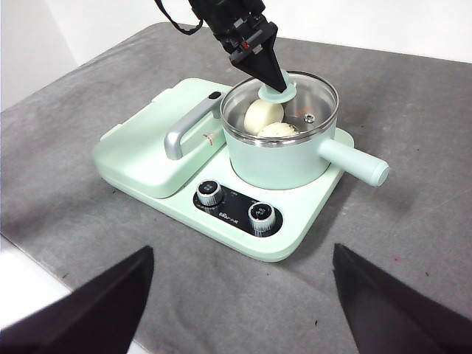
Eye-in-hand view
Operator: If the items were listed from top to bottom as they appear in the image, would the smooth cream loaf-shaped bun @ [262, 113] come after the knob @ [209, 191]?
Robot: no
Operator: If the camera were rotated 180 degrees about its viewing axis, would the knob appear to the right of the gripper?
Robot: yes
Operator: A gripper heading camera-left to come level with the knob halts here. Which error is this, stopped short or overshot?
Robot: stopped short
